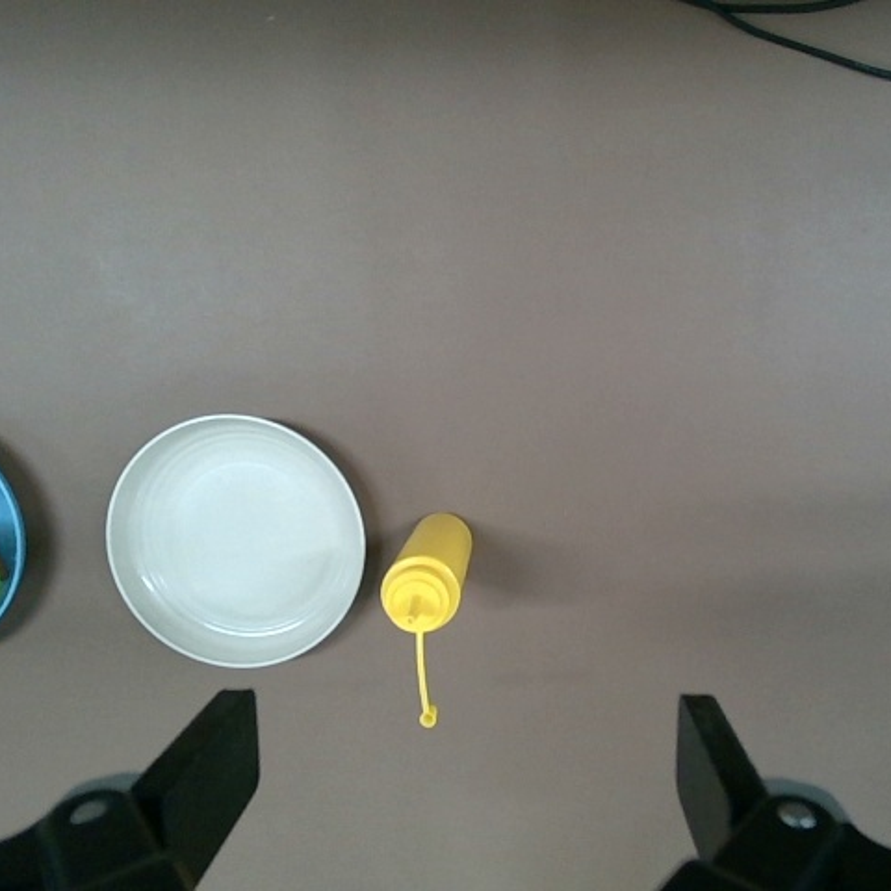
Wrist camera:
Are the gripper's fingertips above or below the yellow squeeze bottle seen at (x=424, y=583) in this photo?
below
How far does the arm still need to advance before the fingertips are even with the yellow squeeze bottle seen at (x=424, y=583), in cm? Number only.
25.1
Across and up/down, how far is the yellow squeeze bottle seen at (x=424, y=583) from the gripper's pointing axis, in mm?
43 to the left / 48 down
